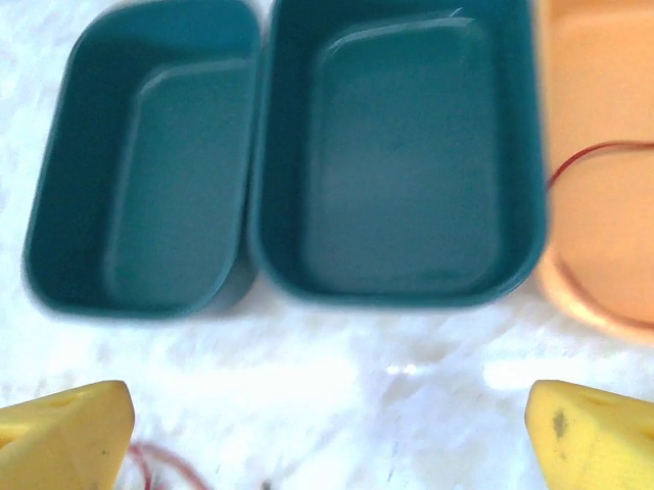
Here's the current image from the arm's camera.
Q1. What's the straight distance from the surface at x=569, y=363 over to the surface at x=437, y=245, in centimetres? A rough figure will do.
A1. 11 cm

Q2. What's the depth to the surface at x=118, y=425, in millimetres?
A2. 88 mm

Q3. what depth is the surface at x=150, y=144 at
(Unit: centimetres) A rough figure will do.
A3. 35 cm

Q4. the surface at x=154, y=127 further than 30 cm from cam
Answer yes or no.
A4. Yes

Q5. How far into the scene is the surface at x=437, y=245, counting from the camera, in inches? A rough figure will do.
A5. 11 in

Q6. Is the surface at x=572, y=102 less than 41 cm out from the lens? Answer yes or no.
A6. Yes

